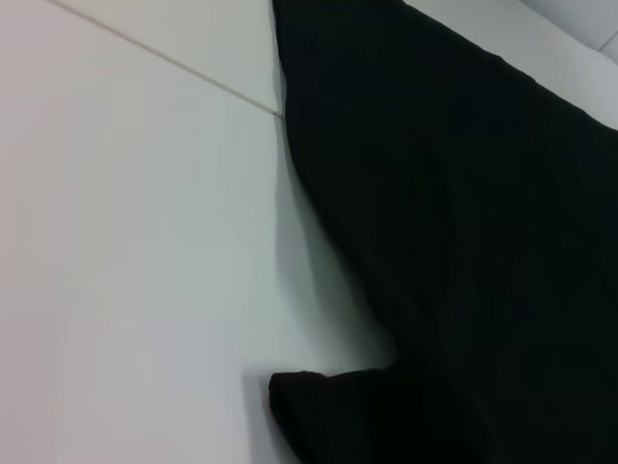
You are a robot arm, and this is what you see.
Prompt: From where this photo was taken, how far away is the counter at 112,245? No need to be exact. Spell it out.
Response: two hundred twenty-five millimetres

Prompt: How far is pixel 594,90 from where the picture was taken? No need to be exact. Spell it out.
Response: seven hundred seventy-seven millimetres

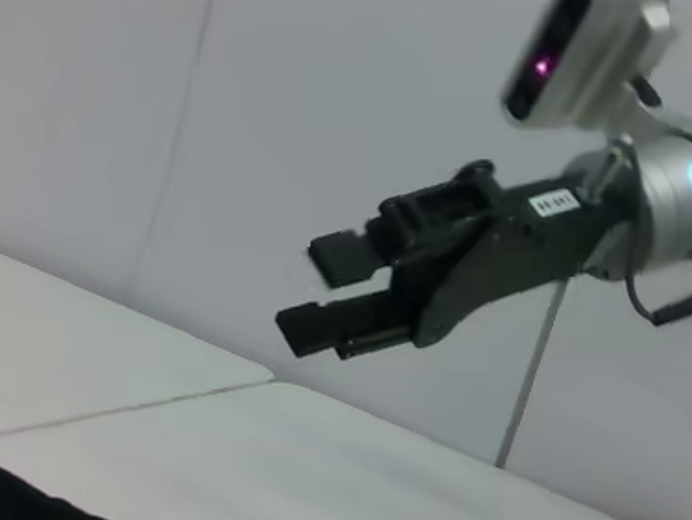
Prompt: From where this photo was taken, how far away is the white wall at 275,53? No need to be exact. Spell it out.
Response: nine hundred sixty-two millimetres

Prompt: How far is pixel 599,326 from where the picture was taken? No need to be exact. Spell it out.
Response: eight hundred fifty-nine millimetres

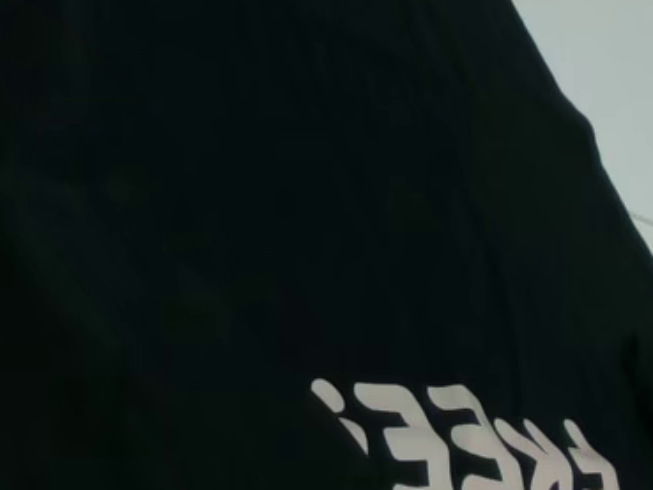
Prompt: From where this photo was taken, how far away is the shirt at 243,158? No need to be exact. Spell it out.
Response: three hundred ninety-eight millimetres

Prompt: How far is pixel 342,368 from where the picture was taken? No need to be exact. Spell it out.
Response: three hundred sixty-five millimetres

